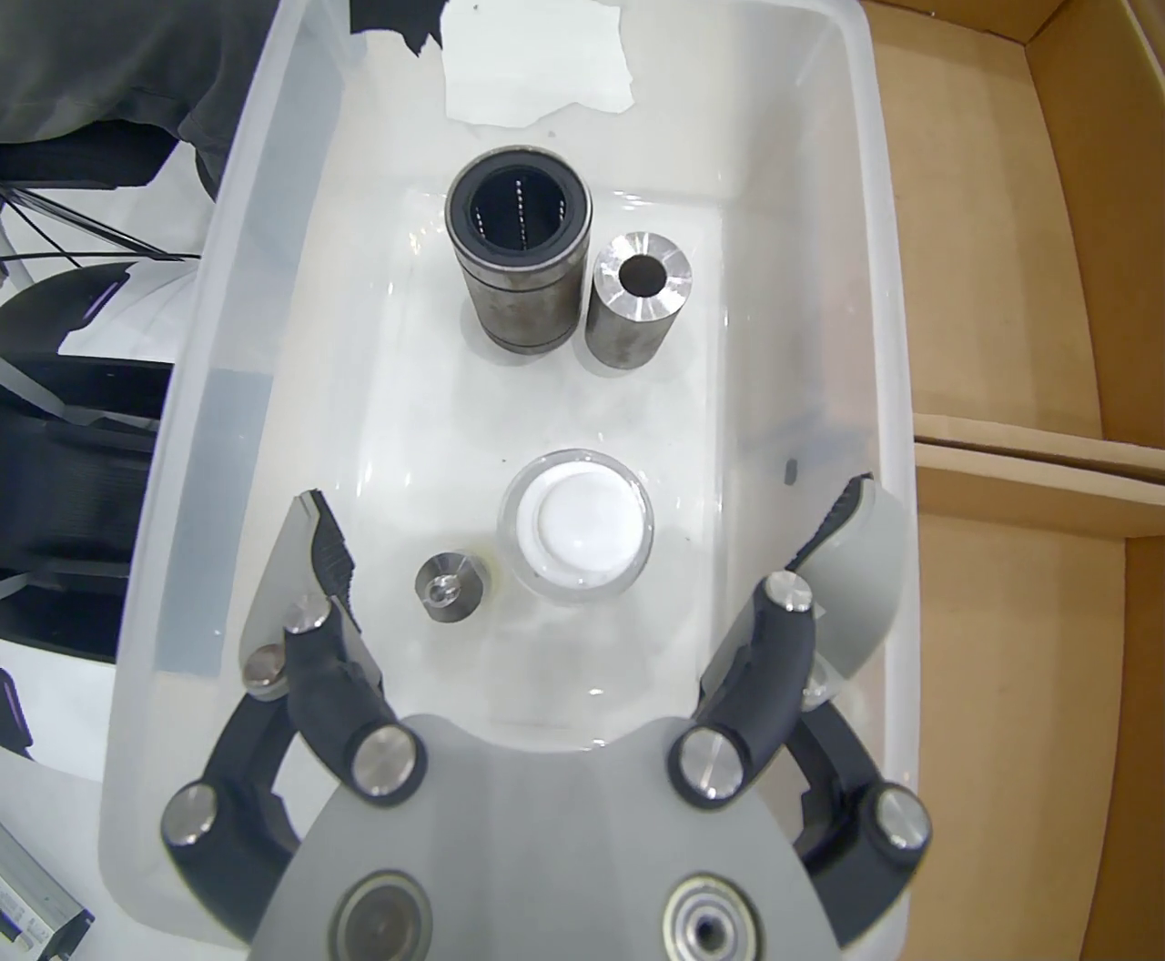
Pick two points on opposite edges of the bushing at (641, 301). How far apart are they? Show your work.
Actual size ≈ 3.5 cm
Opposite edges: (591, 294), (681, 308)
Size in pixels = sqrt((681 - 591)^2 + (308 - 294)^2) = 91 px
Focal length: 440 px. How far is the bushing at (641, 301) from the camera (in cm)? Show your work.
Distance from the camera = focal length * actual size / size in pixels = 440 * 3.5 / 91 = 16.9 cm
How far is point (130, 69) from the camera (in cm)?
29.9
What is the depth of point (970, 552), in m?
0.198
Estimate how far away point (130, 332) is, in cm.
45.1
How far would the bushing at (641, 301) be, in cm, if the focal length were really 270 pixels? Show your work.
Distance from the camera = focal length * actual size / size in pixels = 270 * 3.5 / 91 = 10.4 cm
